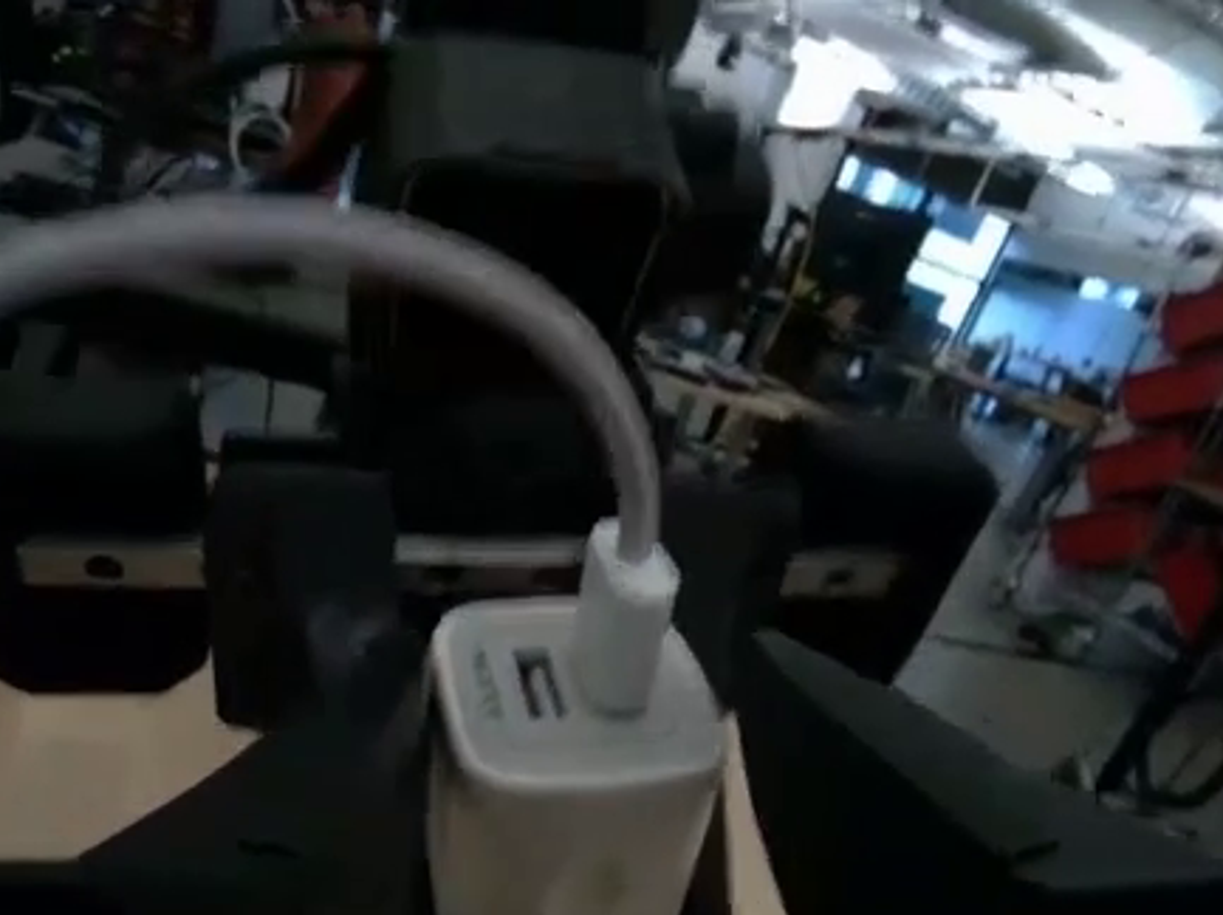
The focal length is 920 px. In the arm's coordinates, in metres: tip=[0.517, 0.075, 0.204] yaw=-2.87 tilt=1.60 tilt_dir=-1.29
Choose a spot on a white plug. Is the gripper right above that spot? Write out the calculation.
White plug: at (577, 772)
Where the gripper would land: (577, 671)
Offset right in the image ≈ 0.001 m
Offset up in the image ≈ -0.013 m
Image right, in the arm's axes = (cos(yaw), sin(yaw)) = (cos(-2.87), sin(-2.87)) = (-0.963, -0.268)
Image up, in the arm's axes = (-sin(yaw), cos(yaw)) = (0.268, -0.963)
Move = offset right × image right + offset up × image up = 0.001 × (-0.963, -0.268) + (-0.013) × (0.268, -0.963) = (-0.004, 0.012) m
Target = tip + move = (0.517, 0.075) + (-0.004, 0.012) = (0.513, 0.087) m
Distance to move = √((-0.004)² + 0.012²) = 0.013 m
Lined up (within 0.02 m)? 0.013 < 0.02, so yes
